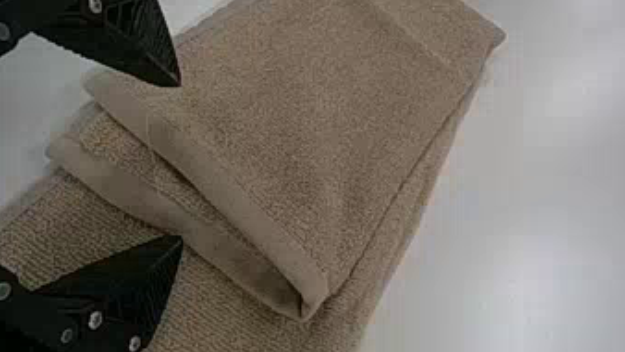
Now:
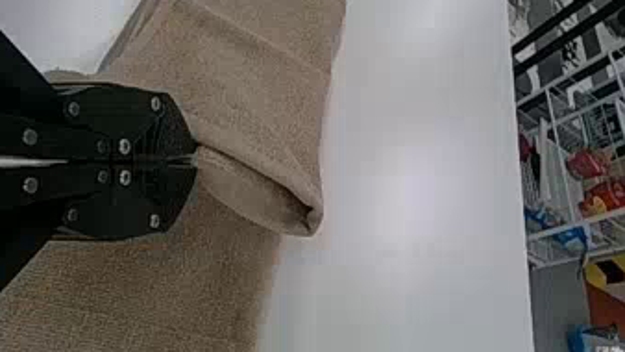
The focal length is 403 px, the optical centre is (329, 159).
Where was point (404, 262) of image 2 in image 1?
out of view
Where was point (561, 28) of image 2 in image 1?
out of view
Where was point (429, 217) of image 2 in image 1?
out of view
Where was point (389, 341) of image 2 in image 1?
out of view
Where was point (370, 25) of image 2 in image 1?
[519, 155]
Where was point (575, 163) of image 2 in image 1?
out of view
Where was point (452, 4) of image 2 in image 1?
out of view
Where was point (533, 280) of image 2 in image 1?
out of view
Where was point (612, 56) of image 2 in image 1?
out of view
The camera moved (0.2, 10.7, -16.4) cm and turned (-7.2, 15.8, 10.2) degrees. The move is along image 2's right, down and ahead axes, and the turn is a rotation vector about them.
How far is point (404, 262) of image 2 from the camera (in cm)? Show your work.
Same point in image 1: out of view, so can't triangulate
Depth by eye: about 38.0 cm
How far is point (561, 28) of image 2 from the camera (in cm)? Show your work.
Same point in image 1: out of view, so can't triangulate
Depth by eye: about 334.1 cm
